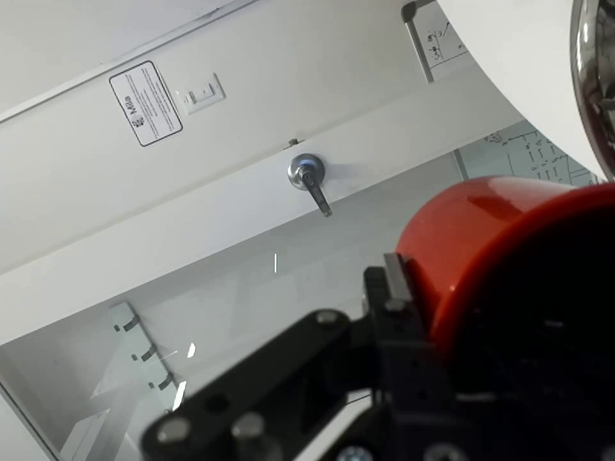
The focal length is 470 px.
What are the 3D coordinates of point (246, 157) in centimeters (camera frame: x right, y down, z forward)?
(-18.6, -22.4, 145.1)

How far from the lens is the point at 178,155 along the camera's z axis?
4.755 ft

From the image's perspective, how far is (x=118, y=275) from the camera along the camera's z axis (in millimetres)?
1345

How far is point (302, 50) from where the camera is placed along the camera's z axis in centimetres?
136.9

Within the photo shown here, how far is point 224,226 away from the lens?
1.302 meters

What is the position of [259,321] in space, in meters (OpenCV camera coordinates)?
(-0.166, 0.316, 1.642)

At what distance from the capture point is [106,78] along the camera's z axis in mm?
1390

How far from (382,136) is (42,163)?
1.030 metres

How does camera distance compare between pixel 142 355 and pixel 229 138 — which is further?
pixel 142 355

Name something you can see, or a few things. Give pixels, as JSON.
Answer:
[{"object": "orange cup", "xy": [452, 225]}]

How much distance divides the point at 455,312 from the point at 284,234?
144.3cm

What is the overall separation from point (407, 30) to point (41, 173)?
1.180 meters

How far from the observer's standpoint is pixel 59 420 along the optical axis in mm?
1745

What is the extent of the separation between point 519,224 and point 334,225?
4.698 ft

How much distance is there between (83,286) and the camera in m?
1.357

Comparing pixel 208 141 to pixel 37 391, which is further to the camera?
pixel 37 391

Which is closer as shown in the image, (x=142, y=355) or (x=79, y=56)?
(x=79, y=56)

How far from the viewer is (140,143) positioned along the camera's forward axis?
56.64 inches
